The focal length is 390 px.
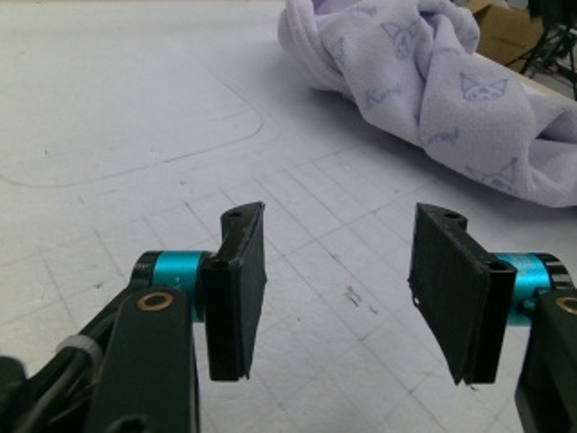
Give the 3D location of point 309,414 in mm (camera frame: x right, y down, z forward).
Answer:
(7, 62, 121)

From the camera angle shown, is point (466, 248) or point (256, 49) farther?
point (256, 49)

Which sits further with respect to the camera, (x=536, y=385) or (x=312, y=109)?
(x=312, y=109)

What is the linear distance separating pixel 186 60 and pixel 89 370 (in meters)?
0.271

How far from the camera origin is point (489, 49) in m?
2.440

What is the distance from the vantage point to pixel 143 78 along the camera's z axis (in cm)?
25.8

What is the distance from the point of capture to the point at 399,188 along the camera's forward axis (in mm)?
221

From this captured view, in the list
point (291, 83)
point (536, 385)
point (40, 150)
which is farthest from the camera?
point (291, 83)

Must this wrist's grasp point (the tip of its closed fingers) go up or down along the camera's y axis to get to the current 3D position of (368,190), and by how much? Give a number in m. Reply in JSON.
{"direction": "up", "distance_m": 0.022}

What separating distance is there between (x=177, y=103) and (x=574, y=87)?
3065 mm

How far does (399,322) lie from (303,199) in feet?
0.250

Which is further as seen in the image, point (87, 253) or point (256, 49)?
point (256, 49)

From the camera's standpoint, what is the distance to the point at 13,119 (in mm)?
200

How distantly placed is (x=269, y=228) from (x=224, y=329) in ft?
0.344

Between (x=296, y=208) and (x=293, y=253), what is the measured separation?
29mm

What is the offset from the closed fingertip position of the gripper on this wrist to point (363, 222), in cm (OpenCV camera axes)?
(2.4, -0.4, 8.0)

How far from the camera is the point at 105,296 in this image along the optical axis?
138mm

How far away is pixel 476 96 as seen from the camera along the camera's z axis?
215 mm

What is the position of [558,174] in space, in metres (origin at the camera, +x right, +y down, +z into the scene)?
(0.153, -0.024, 0.216)

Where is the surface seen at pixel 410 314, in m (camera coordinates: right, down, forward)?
(0.049, 0.040, 0.157)

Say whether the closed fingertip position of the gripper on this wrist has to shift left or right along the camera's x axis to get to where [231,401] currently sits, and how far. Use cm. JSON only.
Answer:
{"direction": "left", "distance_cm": 3.1}

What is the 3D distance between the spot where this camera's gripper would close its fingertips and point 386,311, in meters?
0.059

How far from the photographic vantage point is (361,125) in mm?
268

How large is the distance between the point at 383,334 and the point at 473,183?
140mm

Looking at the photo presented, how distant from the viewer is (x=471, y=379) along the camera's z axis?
2.87 inches

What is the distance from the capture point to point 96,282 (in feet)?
0.464

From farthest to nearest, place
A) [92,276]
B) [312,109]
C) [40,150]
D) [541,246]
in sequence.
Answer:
[312,109]
[541,246]
[40,150]
[92,276]
